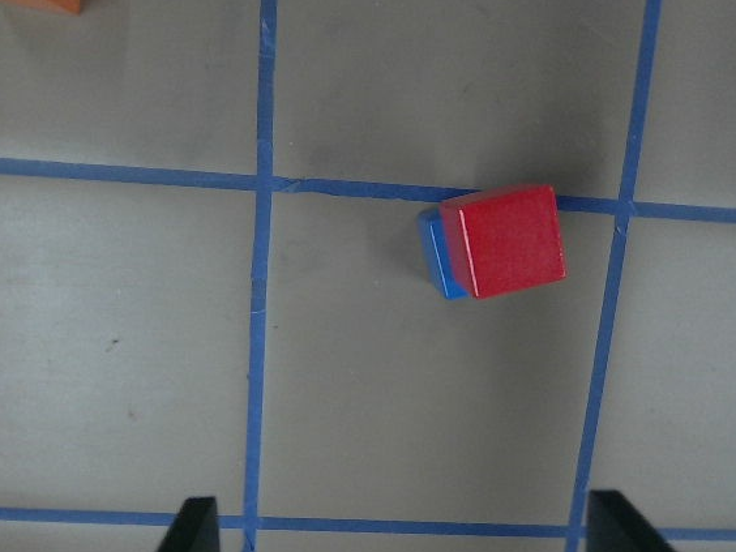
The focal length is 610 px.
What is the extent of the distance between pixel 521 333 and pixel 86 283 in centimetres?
28.7

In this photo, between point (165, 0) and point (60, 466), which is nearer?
point (165, 0)

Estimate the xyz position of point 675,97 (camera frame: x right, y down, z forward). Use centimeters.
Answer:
(19.5, -11.3, 39.1)

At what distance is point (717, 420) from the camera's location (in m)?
0.436

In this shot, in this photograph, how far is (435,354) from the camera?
0.410 m

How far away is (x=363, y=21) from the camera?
1.209 ft

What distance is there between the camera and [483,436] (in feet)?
1.393

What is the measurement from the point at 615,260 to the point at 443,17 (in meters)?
0.192

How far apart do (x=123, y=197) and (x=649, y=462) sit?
405mm

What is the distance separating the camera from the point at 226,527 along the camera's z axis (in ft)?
1.384

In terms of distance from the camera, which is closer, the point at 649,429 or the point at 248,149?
the point at 248,149

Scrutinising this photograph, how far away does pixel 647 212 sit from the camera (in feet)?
1.324

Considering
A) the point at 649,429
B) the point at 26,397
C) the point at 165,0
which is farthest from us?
the point at 649,429

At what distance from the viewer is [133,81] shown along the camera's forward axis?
0.364 metres

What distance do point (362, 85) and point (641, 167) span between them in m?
0.188

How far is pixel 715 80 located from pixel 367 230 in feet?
0.788

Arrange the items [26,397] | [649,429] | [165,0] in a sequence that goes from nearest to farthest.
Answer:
1. [165,0]
2. [26,397]
3. [649,429]

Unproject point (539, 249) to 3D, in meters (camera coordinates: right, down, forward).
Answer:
(0.085, -0.013, 0.305)

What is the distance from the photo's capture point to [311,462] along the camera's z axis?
0.418 m

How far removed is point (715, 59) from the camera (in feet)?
1.276

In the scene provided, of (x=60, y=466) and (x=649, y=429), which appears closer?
(x=60, y=466)

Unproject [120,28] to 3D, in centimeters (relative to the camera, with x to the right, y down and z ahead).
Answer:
(-14.7, -14.7, 35.8)

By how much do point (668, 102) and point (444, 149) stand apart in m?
0.146
